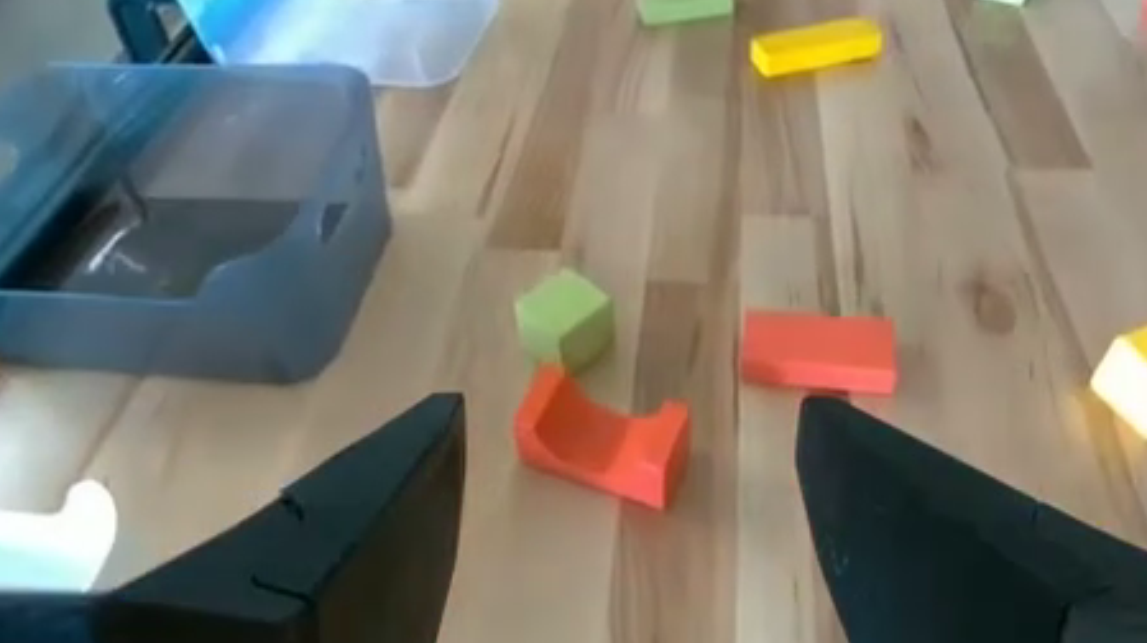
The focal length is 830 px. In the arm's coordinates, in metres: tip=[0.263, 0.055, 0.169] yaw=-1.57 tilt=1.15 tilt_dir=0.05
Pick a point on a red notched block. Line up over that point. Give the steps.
Red notched block: pixel (604, 437)
Spot straight below the gripper: below the image
Error right in the image ~ -0.016 m
Error up in the image ~ 0.125 m
Image right, in the arm's axes = (cos(yaw), sin(yaw)) = (cos(-1.57), sin(-1.57)) = (0.001, -1.000)
Image up, in the arm's axes = (-sin(yaw), cos(yaw)) = (1.000, 0.001)
Move = error right * image right + error up * image up = -0.016 * (0.001, -1.000) + 0.125 * (1.000, 0.001) = (0.125, 0.016) m
New position = tip + move = (0.263, 0.055) + (0.125, 0.016) = (0.388, 0.071) m
Length of the move = sqrt(0.125**2 + 0.016**2) = 0.126 m
Lined up before the move (within 0.02 m)? 0.126 >= 0.02, so no
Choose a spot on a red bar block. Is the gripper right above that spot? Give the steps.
Red bar block: pixel (818, 353)
Spot straight below the gripper: below the image
Error right in the image ~ 0.072 m
Error up in the image ~ 0.158 m
Image right, in the arm's axes = (cos(yaw), sin(yaw)) = (cos(-1.57), sin(-1.57)) = (0.001, -1.000)
Image up, in the arm's axes = (-sin(yaw), cos(yaw)) = (1.000, 0.001)
Move = error right * image right + error up * image up = 0.072 * (0.001, -1.000) + 0.158 * (1.000, 0.001) = (0.158, -0.072) m
New position = tip + move = (0.263, 0.055) + (0.158, -0.072) = (0.421, -0.017) m
Length of the move = sqrt(0.158**2 + (-0.072)**2) = 0.174 m
Lined up (within 0.02 m)? 0.174 >= 0.02, so no
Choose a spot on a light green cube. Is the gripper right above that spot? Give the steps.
Light green cube: pixel (565, 315)
Spot straight below the gripper: below the image
Error right in the image ~ -0.029 m
Error up in the image ~ 0.175 m
Image right, in the arm's axes = (cos(yaw), sin(yaw)) = (cos(-1.57), sin(-1.57)) = (0.001, -1.000)
Image up, in the arm's axes = (-sin(yaw), cos(yaw)) = (1.000, 0.001)
Move = error right * image right + error up * image up = -0.029 * (0.001, -1.000) + 0.175 * (1.000, 0.001) = (0.175, 0.029) m
New position = tip + move = (0.263, 0.055) + (0.175, 0.029) = (0.438, 0.084) m
Length of the move = sqrt(0.175**2 + 0.029**2) = 0.177 m
Lined up (within 0.02 m)? 0.177 >= 0.02, so no
